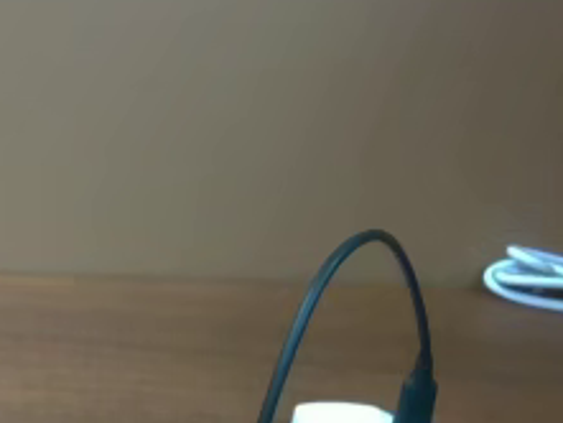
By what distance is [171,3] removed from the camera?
57.6 cm

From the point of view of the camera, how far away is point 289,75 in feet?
2.006

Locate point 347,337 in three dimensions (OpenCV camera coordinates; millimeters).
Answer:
(42, 86, 587)

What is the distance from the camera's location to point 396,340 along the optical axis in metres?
0.598

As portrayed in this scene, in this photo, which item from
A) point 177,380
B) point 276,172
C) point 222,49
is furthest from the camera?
point 276,172

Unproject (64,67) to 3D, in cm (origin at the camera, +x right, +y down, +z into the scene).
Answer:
(-15.1, -10.2, 57.3)

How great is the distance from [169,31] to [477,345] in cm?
29.9

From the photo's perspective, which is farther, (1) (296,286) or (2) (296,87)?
(1) (296,286)

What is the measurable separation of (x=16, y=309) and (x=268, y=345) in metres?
0.176

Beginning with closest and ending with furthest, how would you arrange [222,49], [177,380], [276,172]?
[177,380], [222,49], [276,172]

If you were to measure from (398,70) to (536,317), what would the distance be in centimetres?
20.6

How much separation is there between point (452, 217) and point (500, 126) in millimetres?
73

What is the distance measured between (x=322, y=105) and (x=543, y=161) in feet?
0.564

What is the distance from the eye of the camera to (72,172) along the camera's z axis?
600 millimetres

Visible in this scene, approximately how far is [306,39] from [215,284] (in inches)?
7.39

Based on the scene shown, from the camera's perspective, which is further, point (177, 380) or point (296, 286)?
point (296, 286)

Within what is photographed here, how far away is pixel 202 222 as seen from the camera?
0.636 m

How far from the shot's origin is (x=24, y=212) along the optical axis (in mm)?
602

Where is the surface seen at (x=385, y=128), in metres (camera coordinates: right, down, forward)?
(0.070, -0.058, 0.641)

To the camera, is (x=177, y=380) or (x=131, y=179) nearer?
(x=177, y=380)

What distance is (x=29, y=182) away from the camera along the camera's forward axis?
23.44 inches

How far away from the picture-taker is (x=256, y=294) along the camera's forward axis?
0.636 m

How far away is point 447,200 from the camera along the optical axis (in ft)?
2.204
